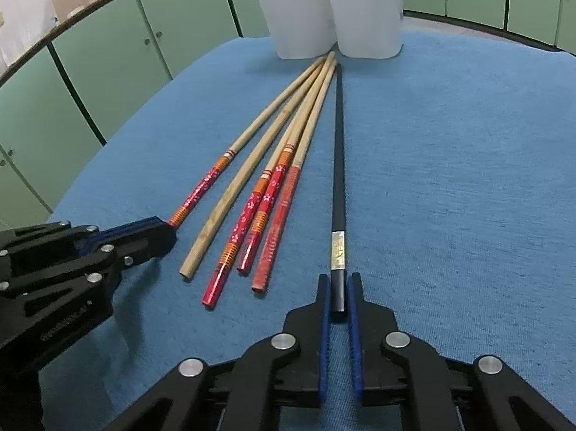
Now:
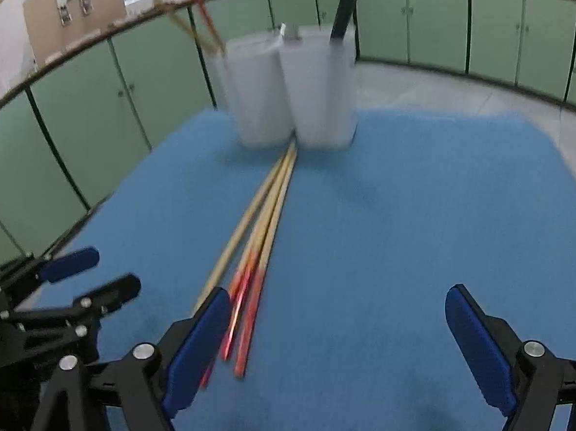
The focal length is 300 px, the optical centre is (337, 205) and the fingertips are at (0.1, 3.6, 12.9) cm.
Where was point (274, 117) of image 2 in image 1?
[313, 26]
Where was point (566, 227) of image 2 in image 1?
out of view
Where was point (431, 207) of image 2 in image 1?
[487, 118]
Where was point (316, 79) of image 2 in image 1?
out of view
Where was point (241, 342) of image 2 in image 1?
[264, 250]
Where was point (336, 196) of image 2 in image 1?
[382, 98]
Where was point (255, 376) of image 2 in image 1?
[280, 291]
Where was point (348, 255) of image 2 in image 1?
[398, 154]
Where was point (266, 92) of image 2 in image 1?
out of view
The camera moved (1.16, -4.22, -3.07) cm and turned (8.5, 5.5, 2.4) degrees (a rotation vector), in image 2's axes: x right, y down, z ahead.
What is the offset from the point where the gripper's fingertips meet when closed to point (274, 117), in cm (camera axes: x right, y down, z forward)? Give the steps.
Same point in image 1: (313, 26)
Lens distortion: too large to triangulate
Depth by eye ~ 31.8 cm
Right of the camera ~ -7.0 cm
Down from the camera ~ -9.8 cm
From the fingertips = (right, down, depth) - fingertips = (-7.0, -9.8, 31.8) - (0.1, 3.6, 12.9) = (-7.1, -13.4, 18.9) cm
Between the fingers? no
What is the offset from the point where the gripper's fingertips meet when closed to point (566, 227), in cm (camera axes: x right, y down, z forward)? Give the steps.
Same point in image 1: out of view, so can't triangulate
Depth by eye ~ 20.4 cm
Right of the camera ~ 19.9 cm
Down from the camera ~ 1.9 cm
From the fingertips = (right, down, depth) - fingertips = (19.9, 1.9, 20.4) - (0.1, 3.6, 12.9) = (19.8, -1.7, 7.5) cm
Between the fingers? no
